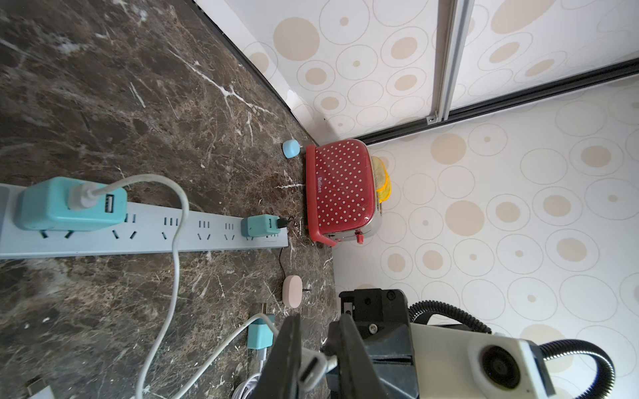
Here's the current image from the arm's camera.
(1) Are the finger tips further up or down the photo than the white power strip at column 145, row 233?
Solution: down
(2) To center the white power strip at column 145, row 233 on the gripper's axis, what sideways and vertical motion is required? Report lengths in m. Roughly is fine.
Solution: 0.16 meters left / 0.04 meters down
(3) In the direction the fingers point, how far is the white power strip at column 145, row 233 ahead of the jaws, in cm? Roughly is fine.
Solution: 11 centimeters
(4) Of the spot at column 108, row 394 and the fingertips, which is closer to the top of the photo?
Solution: the fingertips
